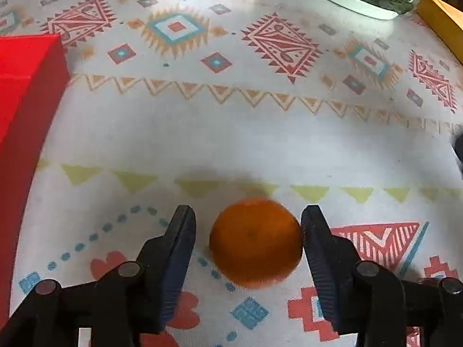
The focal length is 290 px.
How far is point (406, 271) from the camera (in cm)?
13.3
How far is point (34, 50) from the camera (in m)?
0.142
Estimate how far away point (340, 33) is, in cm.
29.2
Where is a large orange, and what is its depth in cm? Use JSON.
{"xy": [256, 237], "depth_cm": 9.9}
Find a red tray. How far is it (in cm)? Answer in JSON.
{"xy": [13, 87], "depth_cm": 14.8}
